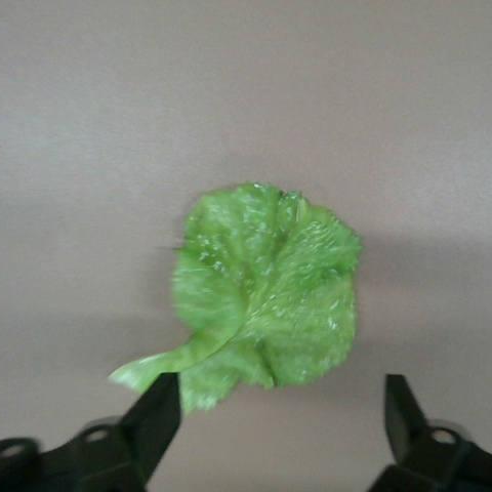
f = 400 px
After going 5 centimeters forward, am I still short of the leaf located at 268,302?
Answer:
yes
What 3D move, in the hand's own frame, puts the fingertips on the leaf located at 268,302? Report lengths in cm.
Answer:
You'd move 1.3 centimeters left, 2.3 centimeters up and 8.1 centimeters forward.
